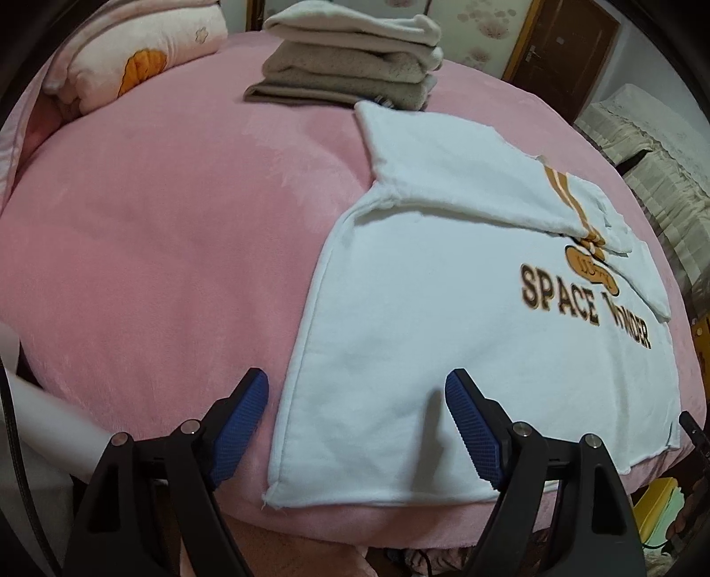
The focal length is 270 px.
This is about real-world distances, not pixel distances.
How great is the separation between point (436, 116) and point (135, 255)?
370mm

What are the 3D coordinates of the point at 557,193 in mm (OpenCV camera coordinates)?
(266, -141, 262)

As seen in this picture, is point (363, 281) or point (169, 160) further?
point (169, 160)

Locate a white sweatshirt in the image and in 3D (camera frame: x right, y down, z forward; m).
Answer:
(444,337), at (0.049, 0.020, 0.140)

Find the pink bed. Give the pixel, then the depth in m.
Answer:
(155,266), 0.138 m

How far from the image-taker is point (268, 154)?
21.0 cm

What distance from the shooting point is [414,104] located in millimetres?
295

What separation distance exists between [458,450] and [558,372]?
0.089 meters

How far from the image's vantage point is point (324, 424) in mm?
113

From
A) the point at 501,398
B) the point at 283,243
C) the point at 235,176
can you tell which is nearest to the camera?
the point at 501,398

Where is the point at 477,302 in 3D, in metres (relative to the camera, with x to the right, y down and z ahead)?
(0.075, 0.001, 0.155)

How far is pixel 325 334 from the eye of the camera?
0.131 metres

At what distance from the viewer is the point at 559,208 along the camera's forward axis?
221mm

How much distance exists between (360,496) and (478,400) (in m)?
0.070

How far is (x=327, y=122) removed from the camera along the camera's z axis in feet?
0.858

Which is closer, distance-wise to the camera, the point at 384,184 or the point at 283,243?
the point at 283,243

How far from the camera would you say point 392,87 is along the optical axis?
0.279 metres

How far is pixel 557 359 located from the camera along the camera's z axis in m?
0.141

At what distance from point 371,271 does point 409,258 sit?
28mm
